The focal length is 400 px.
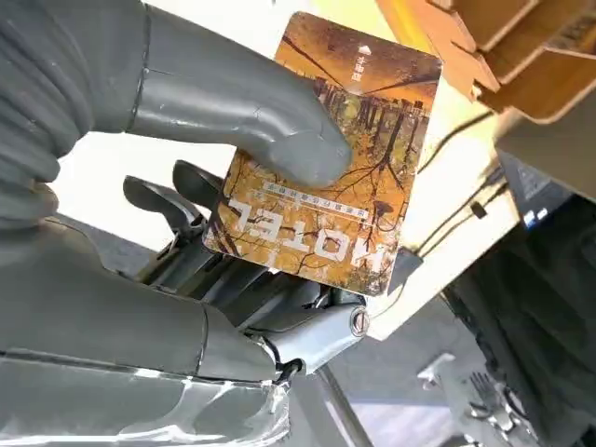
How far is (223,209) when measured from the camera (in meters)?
0.12

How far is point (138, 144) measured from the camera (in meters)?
0.29

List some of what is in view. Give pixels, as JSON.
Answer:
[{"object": "card", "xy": [372, 154]}]

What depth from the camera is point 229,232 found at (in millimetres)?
119

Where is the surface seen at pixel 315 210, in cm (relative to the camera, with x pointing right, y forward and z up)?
(0.5, 11.8, 0.4)

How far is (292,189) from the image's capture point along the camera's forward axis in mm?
119

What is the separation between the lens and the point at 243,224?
0.12 meters

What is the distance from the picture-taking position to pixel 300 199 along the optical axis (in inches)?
4.68

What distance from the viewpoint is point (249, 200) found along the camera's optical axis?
120 mm

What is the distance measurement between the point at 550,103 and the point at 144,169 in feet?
0.89

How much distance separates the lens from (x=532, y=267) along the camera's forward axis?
2.018 feet

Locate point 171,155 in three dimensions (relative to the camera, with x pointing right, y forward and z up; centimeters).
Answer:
(-9.1, 30.3, 5.0)
